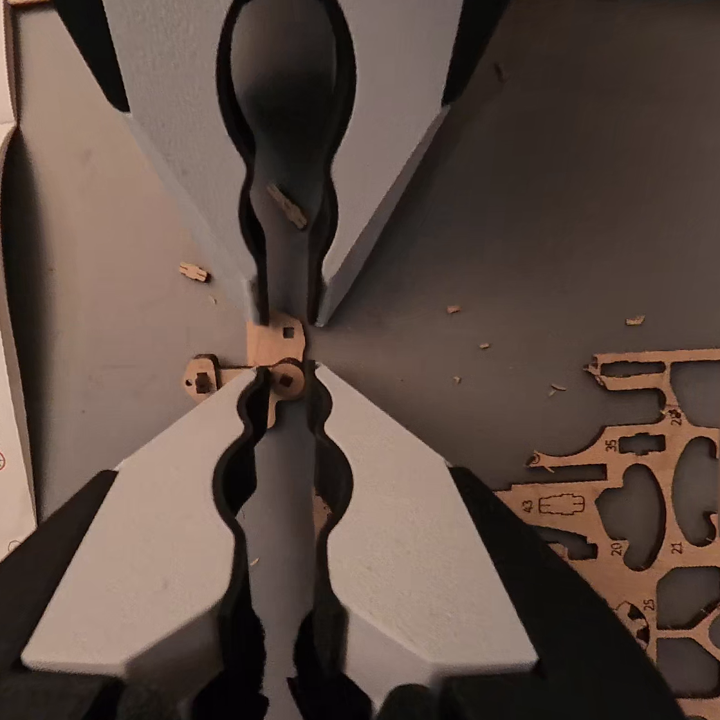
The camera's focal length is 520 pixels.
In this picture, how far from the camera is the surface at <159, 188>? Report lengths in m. Its depth is about 0.161 m.
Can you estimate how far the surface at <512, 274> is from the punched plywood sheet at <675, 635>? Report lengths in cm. approx 11.7 cm
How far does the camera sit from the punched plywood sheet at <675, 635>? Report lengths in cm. That's 15.9 cm.
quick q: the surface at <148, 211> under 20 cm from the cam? yes
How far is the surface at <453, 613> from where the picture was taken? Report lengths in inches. About 2.7 in.
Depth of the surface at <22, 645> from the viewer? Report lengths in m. The camera is 0.057 m from the surface at <22, 645>.
